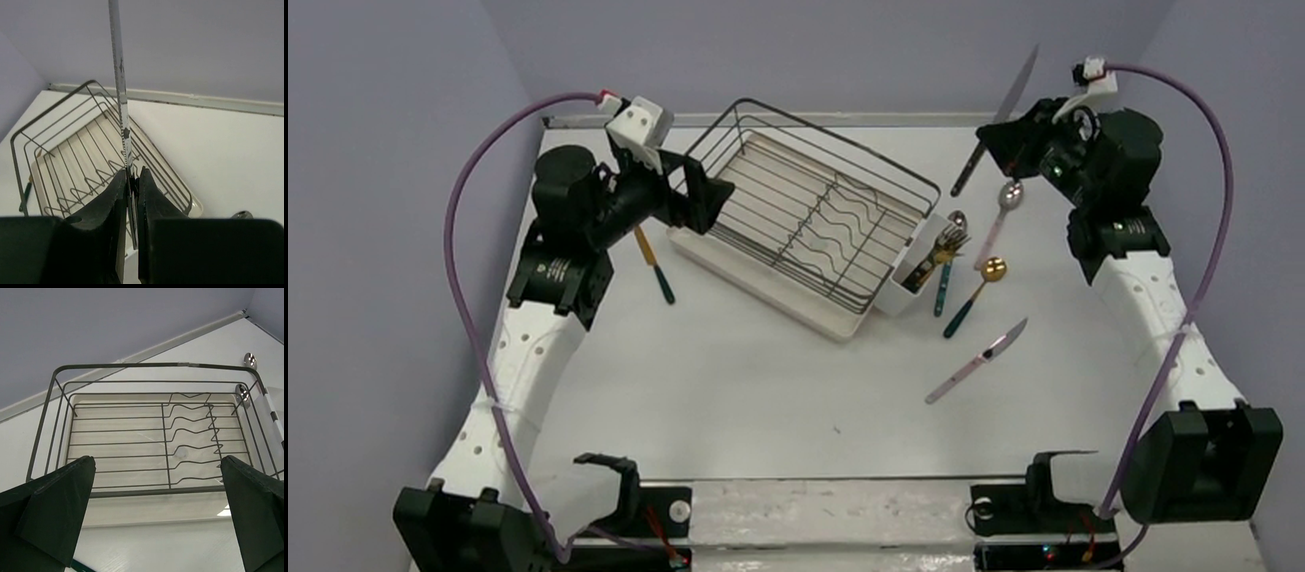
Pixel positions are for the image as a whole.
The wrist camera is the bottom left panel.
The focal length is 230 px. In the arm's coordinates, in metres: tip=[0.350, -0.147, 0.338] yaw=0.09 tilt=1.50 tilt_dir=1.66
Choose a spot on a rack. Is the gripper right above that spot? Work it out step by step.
Rack: at (153, 365)
Going straight down, the gripper lands at: (151, 544)
Gap right in the picture ≈ -0.009 m
Gap up in the picture ≈ 0.299 m
Picture right, in the arm's axes = (cos(yaw), sin(yaw)) = (cos(0.09), sin(0.09)) = (0.996, 0.090)
Picture up, in the arm's axes = (-sin(yaw), cos(yaw)) = (-0.090, 0.996)
Move = gap right * picture right + gap up * picture up = -0.009 * (0.996, 0.090) + 0.299 * (-0.090, 0.996) = (-0.036, 0.297) m
Target = tip + move = (0.350, -0.147) + (-0.036, 0.297) = (0.314, 0.150) m
Distance to move = sqrt((-0.036)^2 + 0.297^2) = 0.299 m
Lined up (within 0.02 m)? 0.299 >= 0.02, so no
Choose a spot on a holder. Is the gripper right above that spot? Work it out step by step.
Holder: at (283, 415)
Going straight down, the gripper lands at: (151, 544)
Gap right in the picture ≈ 0.244 m
Gap up in the picture ≈ 0.208 m
Picture right, in the arm's axes = (cos(yaw), sin(yaw)) = (cos(0.09), sin(0.09)) = (0.996, 0.090)
Picture up, in the arm's axes = (-sin(yaw), cos(yaw)) = (-0.090, 0.996)
Move = gap right * picture right + gap up * picture up = 0.244 * (0.996, 0.090) + 0.208 * (-0.090, 0.996) = (0.224, 0.229) m
Target = tip + move = (0.350, -0.147) + (0.224, 0.229) = (0.574, 0.082) m
Distance to move = sqrt(0.224^2 + 0.229^2) = 0.320 m
Lined up (within 0.02 m)? 0.320 >= 0.02, so no
